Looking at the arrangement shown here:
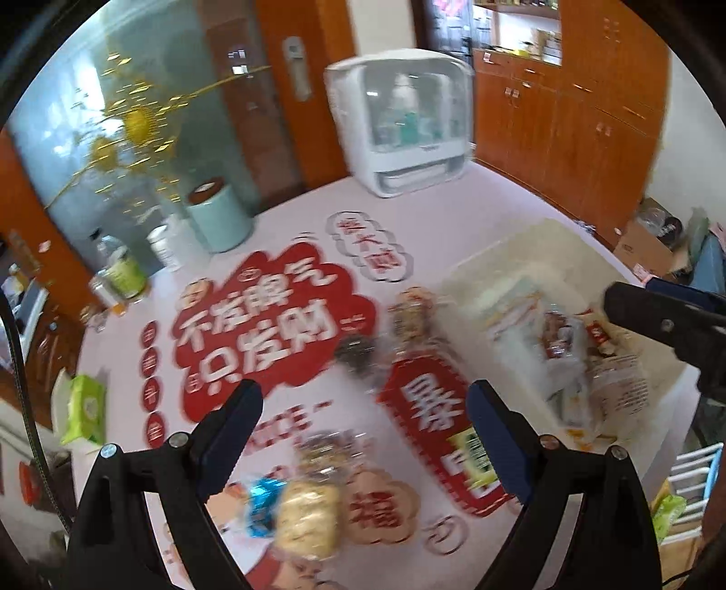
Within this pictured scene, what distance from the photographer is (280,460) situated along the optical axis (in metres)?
0.26

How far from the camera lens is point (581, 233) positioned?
402mm

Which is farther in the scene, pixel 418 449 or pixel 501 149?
pixel 501 149

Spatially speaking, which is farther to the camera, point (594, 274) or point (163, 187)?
point (163, 187)

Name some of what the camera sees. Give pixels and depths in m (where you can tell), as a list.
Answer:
- blue wrapped sweet (261, 499): 0.223 m
- yellow puffed packet (309, 518): 0.199 m
- mint cylinder (220, 218): 0.453 m
- green tissue pack (84, 404)
- white domed cabinet (399, 123): 0.429 m
- green packet (472, 454): 0.233 m

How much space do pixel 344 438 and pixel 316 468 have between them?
45 millimetres

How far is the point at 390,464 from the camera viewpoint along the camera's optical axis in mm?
250

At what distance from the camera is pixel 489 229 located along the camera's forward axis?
0.44m

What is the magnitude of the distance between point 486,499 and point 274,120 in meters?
0.71

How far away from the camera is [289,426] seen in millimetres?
288

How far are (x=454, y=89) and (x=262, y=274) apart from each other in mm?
498

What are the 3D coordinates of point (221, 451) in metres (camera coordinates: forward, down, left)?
(0.073, 0.046, 0.045)

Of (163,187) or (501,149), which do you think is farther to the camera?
(501,149)

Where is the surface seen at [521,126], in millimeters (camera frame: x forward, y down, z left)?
(1332, -1203, -1063)

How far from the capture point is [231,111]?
16.58 inches

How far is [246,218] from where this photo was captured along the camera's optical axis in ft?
1.67

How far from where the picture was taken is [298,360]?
0.34 m

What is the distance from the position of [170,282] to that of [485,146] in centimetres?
218.1
